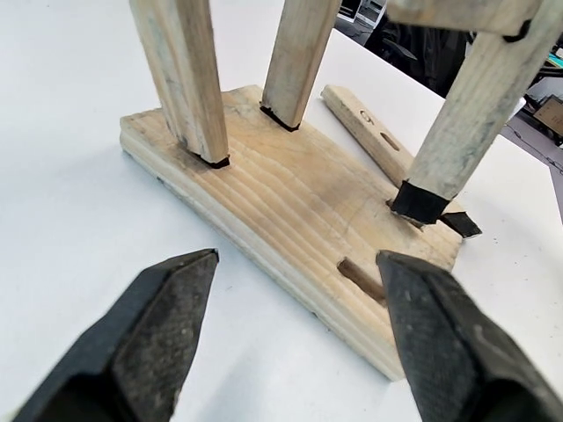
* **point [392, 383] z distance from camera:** 0.159 m
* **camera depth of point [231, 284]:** 0.162 m
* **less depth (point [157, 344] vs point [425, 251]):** point [157, 344]
